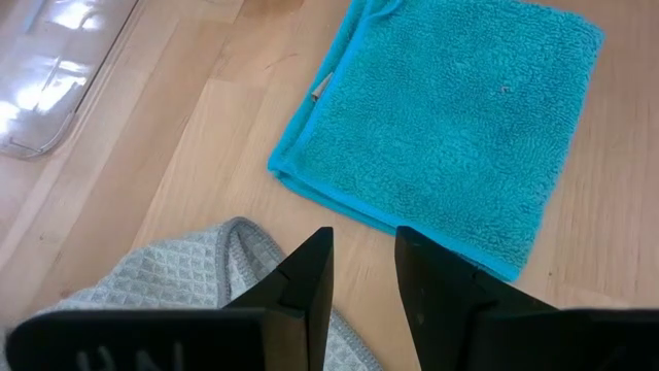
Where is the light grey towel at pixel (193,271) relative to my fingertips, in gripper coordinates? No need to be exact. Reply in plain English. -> Measured from the fingertips in gripper coordinates, the light grey towel at pixel (193,271) lies 8 cm to the left, 5 cm down and 5 cm forward.
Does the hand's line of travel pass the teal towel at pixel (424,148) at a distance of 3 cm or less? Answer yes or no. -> no
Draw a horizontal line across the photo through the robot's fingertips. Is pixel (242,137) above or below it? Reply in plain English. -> In the photo, pixel (242,137) is above the robot's fingertips.
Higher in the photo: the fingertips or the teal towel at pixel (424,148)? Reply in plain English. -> In the photo, the teal towel at pixel (424,148) appears higher than the fingertips.
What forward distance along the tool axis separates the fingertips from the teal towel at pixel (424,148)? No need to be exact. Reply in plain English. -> Along the tool axis, the teal towel at pixel (424,148) sits beyond the tool tip by 8 cm.
